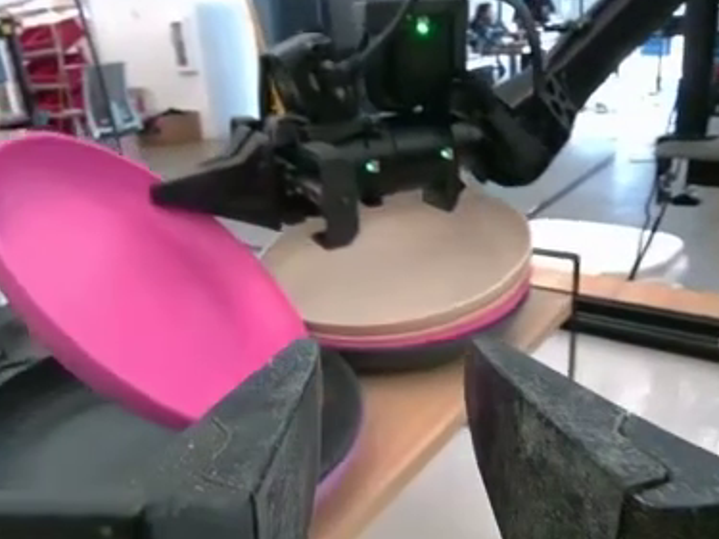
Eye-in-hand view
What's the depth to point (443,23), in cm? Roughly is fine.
Roughly 40 centimeters

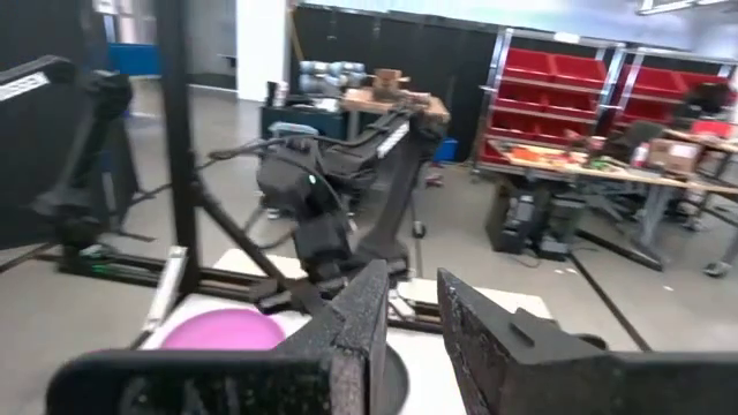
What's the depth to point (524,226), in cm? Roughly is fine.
Roughly 281 centimeters

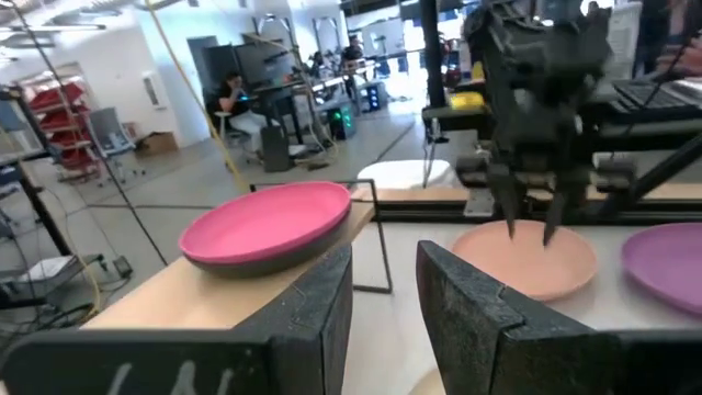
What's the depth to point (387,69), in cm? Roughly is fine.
Roughly 483 centimeters

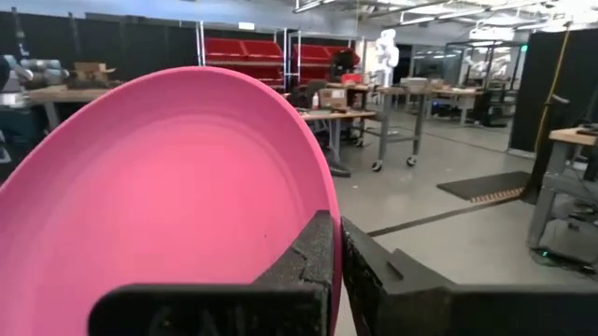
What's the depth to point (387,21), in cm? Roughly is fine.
Roughly 517 centimeters

